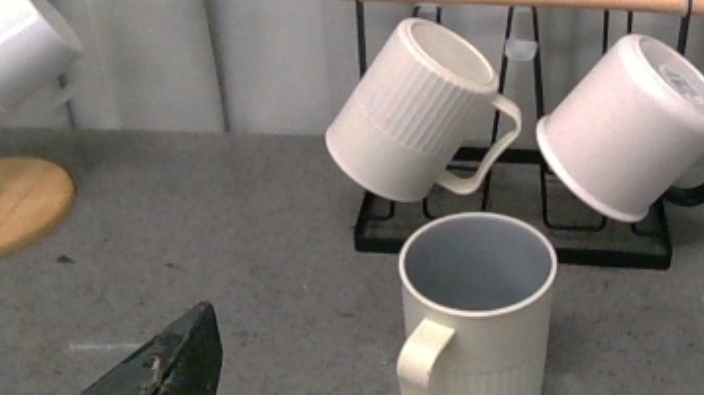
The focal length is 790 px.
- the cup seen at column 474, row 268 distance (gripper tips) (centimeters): 36
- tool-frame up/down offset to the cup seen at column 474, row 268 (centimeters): 22 down
